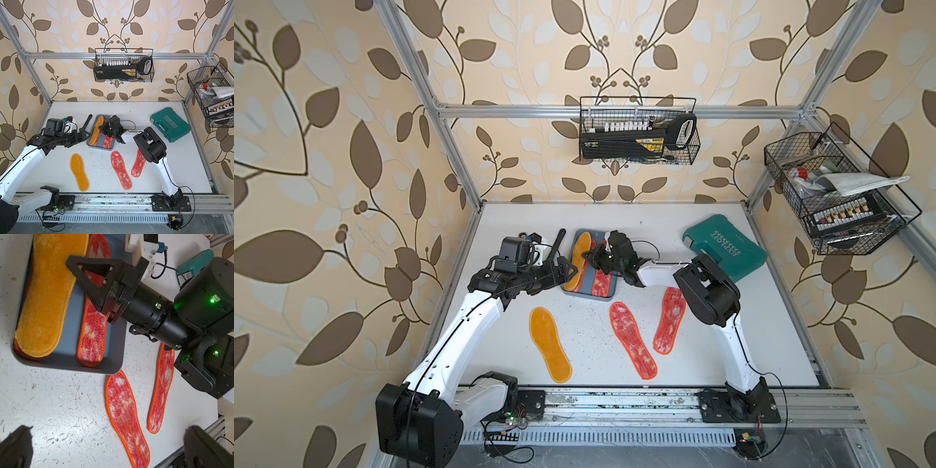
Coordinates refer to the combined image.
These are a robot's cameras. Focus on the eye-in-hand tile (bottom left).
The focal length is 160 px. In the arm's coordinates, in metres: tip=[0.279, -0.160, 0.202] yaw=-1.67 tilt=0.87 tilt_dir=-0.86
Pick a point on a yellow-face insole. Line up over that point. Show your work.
Yellow-face insole: pixel (51, 284)
Spot straight below the gripper: (28, 390)
Offset right in the image ~ 0.015 m
Offset up in the image ~ 0.143 m
Image right, in the arm's axes = (cos(yaw), sin(yaw)) = (cos(-1.67), sin(-1.67)) = (-0.099, -0.995)
Image up, in the arm's axes = (-sin(yaw), cos(yaw)) = (0.995, -0.099)
Move = offset right * image right + offset up * image up = 0.015 * (-0.099, -0.995) + 0.143 * (0.995, -0.099) = (0.141, -0.029) m
New position = tip + move = (0.279, -0.160) + (0.141, -0.029) = (0.420, -0.189) m
Length of the move = sqrt(0.141**2 + (-0.029)**2) = 0.144 m
Lined up before the move (within 0.02 m)? 0.144 >= 0.02, so no
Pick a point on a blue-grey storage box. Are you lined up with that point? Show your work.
Blue-grey storage box: pixel (69, 366)
Spot straight below the gripper: (28, 390)
Offset right in the image ~ 0.060 m
Offset up in the image ~ 0.031 m
Image right, in the arm's axes = (cos(yaw), sin(yaw)) = (cos(-1.67), sin(-1.67)) = (-0.099, -0.995)
Image up, in the arm's axes = (-sin(yaw), cos(yaw)) = (0.995, -0.099)
Move = offset right * image right + offset up * image up = 0.060 * (-0.099, -0.995) + 0.031 * (0.995, -0.099) = (0.025, -0.063) m
New position = tip + move = (0.279, -0.160) + (0.025, -0.063) = (0.304, -0.223) m
Length of the move = sqrt(0.025**2 + (-0.063)**2) = 0.068 m
Lined up (within 0.02 m)? 0.068 >= 0.02, so no
